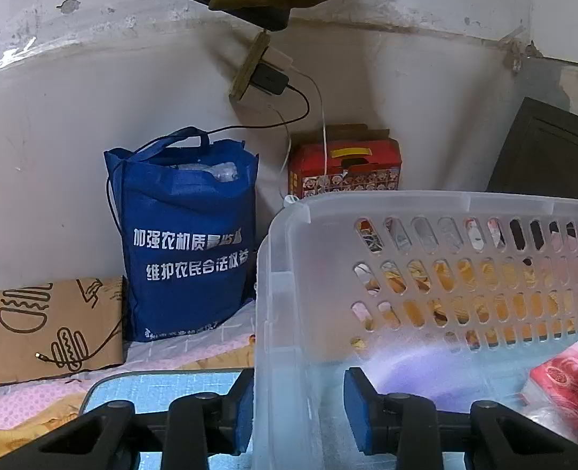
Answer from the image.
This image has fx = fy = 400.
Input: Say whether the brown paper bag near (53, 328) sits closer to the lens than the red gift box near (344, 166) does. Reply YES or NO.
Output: YES
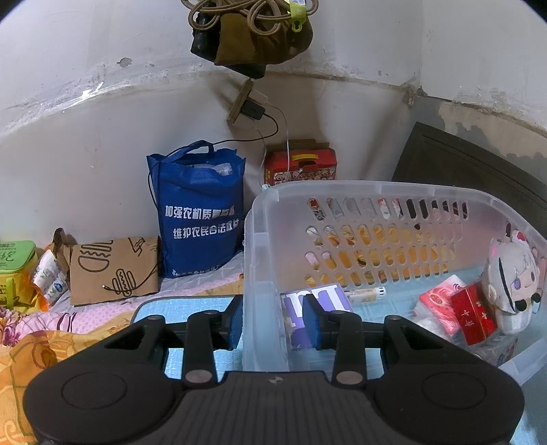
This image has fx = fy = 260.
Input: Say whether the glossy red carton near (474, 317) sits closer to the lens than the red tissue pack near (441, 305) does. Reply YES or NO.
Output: YES
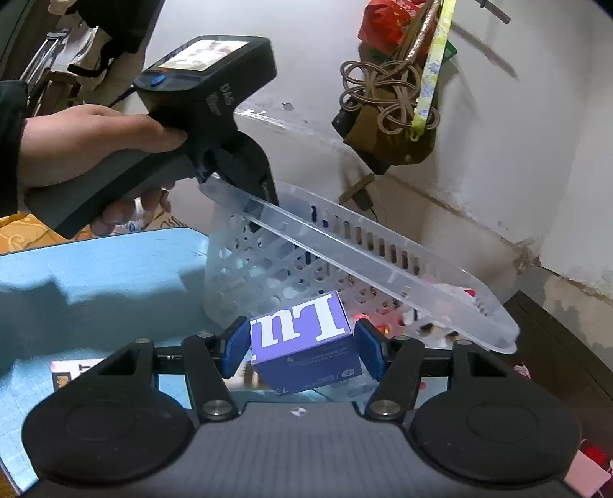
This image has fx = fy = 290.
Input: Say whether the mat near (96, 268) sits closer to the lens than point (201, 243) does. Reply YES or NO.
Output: YES
